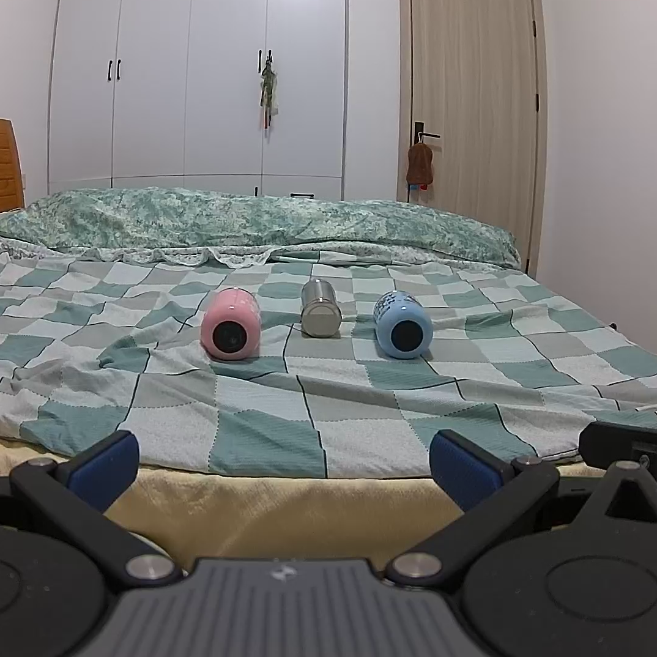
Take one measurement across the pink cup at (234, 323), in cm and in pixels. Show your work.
Real span ≈ 7.6 cm
Endpoints: (202, 323), (260, 323)
Span in the image = 260 − 202 = 58 px
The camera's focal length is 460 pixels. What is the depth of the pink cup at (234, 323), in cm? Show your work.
Distance = focal length × real span ÷ span in the image = 460 × 7.6 ÷ 58 = 60.3 cm
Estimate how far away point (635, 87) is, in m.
1.369
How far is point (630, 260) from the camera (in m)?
1.601
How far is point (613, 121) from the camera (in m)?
1.591
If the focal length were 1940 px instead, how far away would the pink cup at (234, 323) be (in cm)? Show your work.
Distance = focal length × real span ÷ span in the image = 1940 × 7.6 ÷ 58 = 254.2 cm
